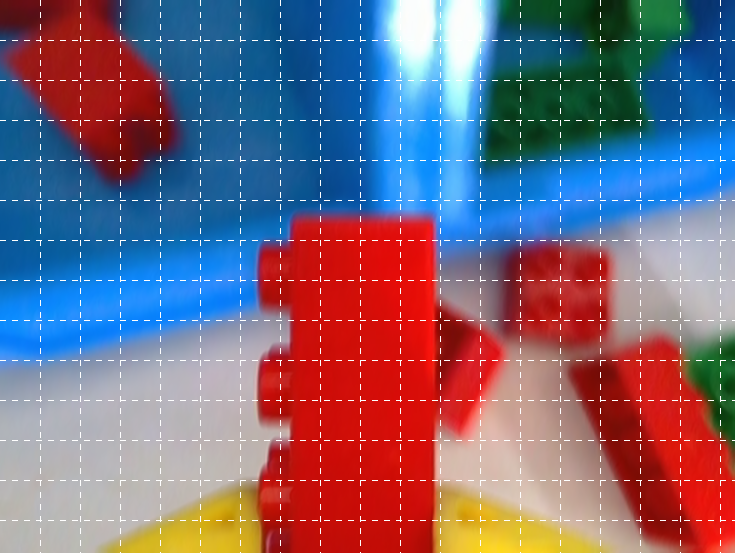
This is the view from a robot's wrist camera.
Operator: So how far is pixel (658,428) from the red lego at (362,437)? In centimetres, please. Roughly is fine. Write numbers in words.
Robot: Fourteen centimetres.
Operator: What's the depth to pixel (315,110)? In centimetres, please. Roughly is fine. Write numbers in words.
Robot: Nineteen centimetres.
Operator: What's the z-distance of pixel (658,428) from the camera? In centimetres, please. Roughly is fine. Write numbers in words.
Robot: Eighteen centimetres.
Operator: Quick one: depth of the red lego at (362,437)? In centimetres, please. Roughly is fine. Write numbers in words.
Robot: Eight centimetres.
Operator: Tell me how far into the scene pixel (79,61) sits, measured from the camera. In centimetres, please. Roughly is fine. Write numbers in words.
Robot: Eighteen centimetres.
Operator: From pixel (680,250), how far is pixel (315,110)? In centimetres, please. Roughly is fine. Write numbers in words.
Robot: Fifteen centimetres.
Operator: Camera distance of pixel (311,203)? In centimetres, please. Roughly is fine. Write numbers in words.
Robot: Twenty-one centimetres.
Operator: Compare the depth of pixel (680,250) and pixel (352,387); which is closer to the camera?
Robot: Pixel (352,387).
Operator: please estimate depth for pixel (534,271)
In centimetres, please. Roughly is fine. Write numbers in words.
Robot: Twenty centimetres.
